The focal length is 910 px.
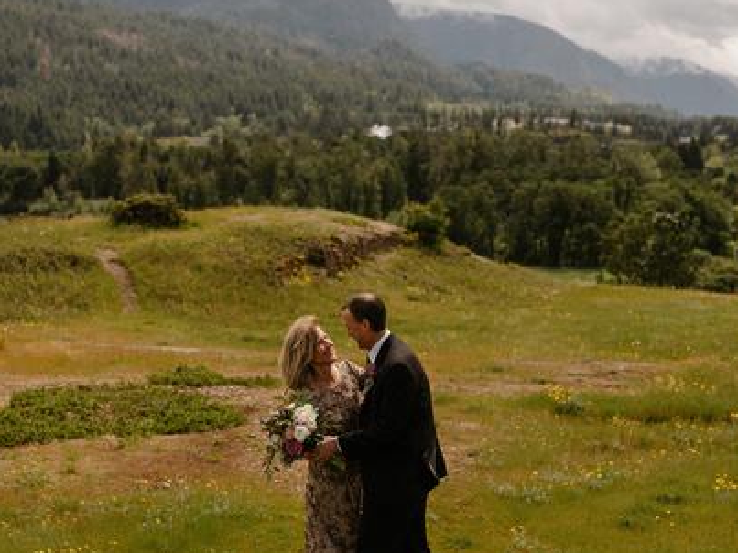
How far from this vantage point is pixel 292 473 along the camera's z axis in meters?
21.6

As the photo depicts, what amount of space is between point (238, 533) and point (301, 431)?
6.50 m

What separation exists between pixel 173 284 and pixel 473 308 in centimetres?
1786

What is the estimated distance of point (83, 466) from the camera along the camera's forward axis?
69.4 ft

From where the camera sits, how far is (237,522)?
1717 centimetres

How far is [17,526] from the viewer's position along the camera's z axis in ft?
54.0

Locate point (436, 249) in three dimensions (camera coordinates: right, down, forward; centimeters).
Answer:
(498, -187, 6780)

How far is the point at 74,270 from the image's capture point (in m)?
52.0

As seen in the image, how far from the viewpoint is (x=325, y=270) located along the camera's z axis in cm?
5745

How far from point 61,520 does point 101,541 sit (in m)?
1.52

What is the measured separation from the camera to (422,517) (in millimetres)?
11687

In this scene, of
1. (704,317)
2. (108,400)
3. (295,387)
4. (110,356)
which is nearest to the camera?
(295,387)

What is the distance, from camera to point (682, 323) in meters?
47.2

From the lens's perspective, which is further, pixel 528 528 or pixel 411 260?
pixel 411 260

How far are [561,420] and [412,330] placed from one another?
67.9 feet

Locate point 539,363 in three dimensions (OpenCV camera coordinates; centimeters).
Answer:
(680, 352, 3644)

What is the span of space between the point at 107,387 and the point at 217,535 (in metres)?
13.6

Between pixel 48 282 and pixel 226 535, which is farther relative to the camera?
pixel 48 282

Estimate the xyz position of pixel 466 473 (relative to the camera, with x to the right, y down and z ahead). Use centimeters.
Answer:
(226, 461, 2101)

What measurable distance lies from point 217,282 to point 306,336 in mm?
41700

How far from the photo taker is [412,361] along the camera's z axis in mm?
11337

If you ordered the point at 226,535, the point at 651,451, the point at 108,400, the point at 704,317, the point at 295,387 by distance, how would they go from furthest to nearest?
the point at 704,317 → the point at 108,400 → the point at 651,451 → the point at 226,535 → the point at 295,387
